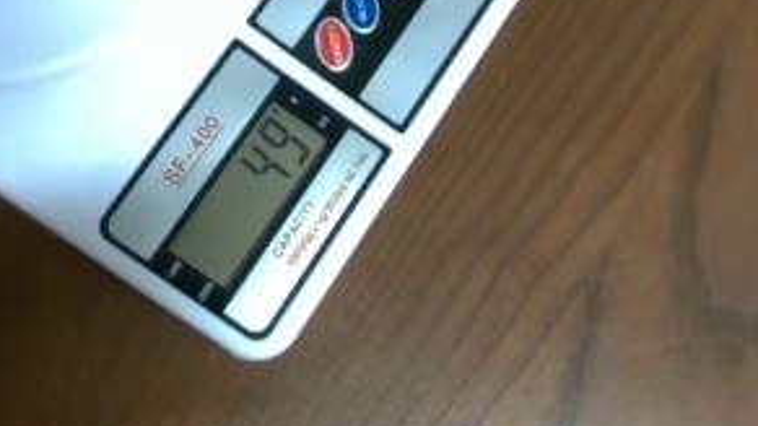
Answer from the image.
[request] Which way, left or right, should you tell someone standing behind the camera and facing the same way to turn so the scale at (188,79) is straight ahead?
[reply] left
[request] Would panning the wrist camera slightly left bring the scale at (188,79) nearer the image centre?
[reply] yes
